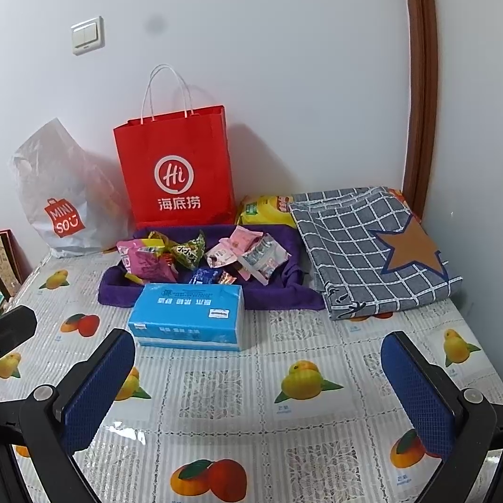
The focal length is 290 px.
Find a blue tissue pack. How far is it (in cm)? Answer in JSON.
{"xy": [177, 315], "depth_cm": 37.3}
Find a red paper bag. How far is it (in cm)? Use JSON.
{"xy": [172, 156], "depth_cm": 54.0}
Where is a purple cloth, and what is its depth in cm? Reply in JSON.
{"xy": [285, 292], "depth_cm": 43.9}
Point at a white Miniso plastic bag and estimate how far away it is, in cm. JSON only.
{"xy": [68, 198], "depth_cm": 51.4}
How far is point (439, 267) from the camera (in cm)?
45.1
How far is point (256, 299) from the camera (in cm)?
44.6
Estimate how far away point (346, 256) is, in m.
0.515
